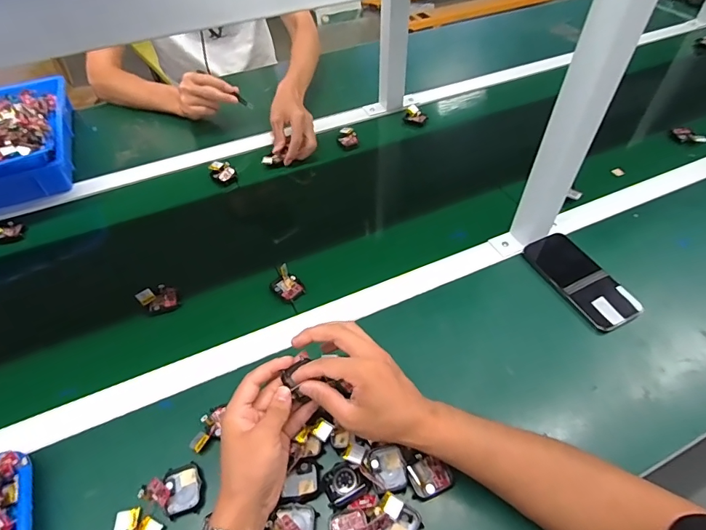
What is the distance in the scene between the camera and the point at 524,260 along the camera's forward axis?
60.1 cm

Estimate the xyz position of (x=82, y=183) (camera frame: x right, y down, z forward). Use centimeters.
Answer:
(-46.7, -14.1, 73.5)

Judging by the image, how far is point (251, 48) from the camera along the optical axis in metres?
1.019

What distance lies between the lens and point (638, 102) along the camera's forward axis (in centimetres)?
121.1

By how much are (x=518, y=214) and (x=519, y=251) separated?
5.2 cm

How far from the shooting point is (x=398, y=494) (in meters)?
0.427

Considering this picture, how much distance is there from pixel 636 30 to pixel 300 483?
552 mm

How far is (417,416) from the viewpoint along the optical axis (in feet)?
1.277

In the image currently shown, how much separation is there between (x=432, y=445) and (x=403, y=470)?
0.208ft

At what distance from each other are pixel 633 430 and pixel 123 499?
536mm

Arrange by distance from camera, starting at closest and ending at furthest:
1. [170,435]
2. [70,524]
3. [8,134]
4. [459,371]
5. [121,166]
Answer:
[70,524], [170,435], [459,371], [8,134], [121,166]

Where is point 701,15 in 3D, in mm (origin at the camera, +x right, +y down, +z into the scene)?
(853, -611, 1032)

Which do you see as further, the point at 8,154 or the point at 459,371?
the point at 8,154

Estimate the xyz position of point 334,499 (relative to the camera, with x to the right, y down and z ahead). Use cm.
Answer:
(-1.8, 23.2, 41.7)

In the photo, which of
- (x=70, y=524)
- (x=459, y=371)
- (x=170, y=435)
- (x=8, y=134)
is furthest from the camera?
(x=8, y=134)

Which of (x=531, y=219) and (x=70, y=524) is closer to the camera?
(x=70, y=524)

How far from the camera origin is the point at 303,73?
2.794ft

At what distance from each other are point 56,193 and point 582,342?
833mm

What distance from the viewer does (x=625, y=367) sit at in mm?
492

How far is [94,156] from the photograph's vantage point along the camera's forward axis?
2.579 feet

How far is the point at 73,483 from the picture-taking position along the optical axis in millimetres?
430

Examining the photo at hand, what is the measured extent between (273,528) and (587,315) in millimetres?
442

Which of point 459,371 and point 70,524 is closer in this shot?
point 70,524
